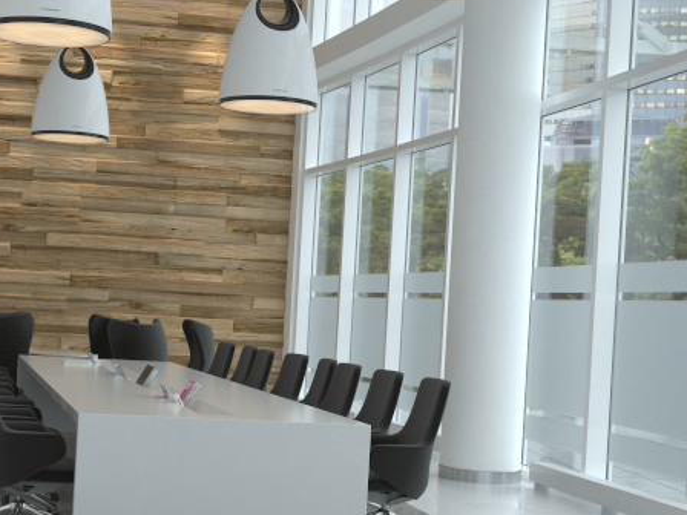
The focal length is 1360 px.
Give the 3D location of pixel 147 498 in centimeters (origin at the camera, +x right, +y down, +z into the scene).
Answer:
(-97, 120, 666)

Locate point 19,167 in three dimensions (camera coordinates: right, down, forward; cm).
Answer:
(-424, -118, 1753)

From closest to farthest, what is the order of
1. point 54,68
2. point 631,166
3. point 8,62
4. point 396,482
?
point 396,482 < point 631,166 < point 54,68 < point 8,62

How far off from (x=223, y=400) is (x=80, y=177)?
10186 mm

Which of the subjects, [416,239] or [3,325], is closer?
[3,325]

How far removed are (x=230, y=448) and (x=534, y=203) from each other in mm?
5297

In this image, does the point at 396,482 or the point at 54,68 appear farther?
the point at 54,68

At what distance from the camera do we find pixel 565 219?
1164 centimetres

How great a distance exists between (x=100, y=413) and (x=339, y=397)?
2.74 m

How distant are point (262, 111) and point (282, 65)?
73 cm

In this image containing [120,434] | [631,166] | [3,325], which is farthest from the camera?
[3,325]

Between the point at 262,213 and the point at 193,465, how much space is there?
11.7m

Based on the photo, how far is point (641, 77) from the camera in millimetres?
10203

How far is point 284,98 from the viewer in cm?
1165

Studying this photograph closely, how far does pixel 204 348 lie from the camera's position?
14950mm

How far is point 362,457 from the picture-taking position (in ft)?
22.9

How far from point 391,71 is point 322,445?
9619 mm

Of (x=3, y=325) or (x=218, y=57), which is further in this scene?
(x=218, y=57)

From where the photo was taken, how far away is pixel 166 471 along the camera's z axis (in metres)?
6.69

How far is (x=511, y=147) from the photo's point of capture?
11255 millimetres

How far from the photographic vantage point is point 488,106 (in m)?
11.3

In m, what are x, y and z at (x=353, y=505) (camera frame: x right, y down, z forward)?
(0.05, 1.27, 6.96)

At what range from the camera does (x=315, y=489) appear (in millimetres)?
6906
